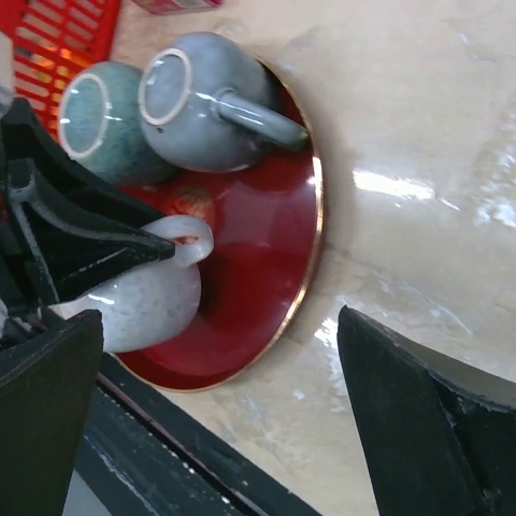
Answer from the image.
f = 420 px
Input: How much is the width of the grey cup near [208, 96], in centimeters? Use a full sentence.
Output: The physical width of the grey cup near [208, 96] comes out to 9.7 cm.
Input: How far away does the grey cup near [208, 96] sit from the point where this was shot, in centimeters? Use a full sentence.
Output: Measured from the camera, the grey cup near [208, 96] is 27.0 cm away.
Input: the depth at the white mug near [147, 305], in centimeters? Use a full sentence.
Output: Looking through the camera, the white mug near [147, 305] is about 28.2 cm away.
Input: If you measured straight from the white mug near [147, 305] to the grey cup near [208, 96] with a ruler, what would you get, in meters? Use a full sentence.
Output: The segment joining the white mug near [147, 305] and the grey cup near [208, 96] has a length of 0.142 m.
